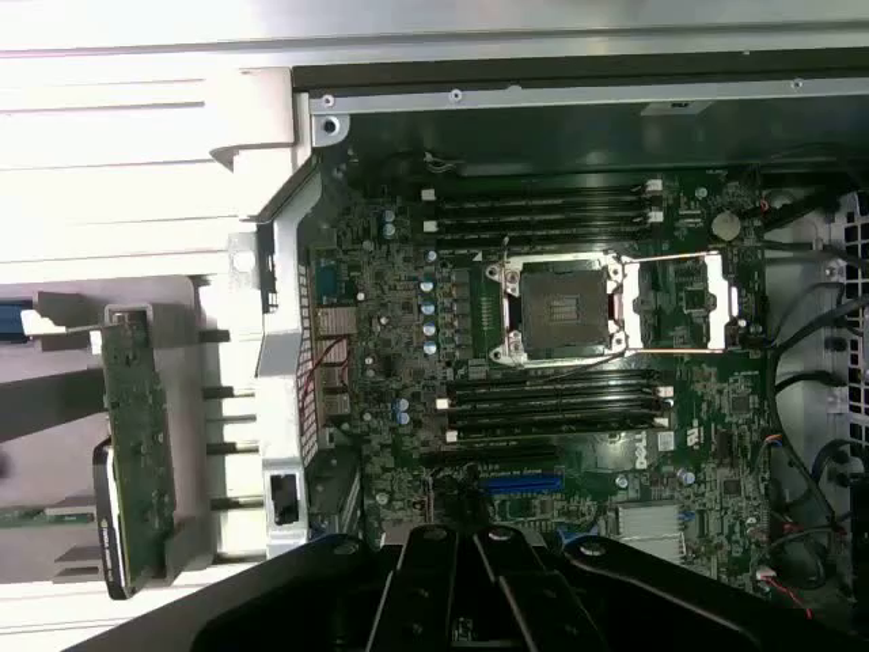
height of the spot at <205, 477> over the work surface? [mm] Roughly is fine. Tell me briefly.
It's 0 mm up.
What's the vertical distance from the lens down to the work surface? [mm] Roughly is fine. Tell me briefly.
It's 374 mm up.
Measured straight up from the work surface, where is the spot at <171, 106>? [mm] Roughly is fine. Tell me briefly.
It's 0 mm up.
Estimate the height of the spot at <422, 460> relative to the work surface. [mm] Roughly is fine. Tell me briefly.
It's 16 mm up.
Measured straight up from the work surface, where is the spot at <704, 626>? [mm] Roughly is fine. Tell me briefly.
Its height is 295 mm.
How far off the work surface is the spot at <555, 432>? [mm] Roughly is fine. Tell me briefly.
Its height is 16 mm.
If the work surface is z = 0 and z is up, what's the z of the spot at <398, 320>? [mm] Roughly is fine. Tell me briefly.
It's 16 mm up.
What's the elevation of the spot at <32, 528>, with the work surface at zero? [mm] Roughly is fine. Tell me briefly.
It's 31 mm up.
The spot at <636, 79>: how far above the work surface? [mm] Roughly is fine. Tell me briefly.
It's 162 mm up.
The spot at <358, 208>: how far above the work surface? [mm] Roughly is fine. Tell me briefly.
It's 16 mm up.
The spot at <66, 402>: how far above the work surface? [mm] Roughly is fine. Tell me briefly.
It's 54 mm up.
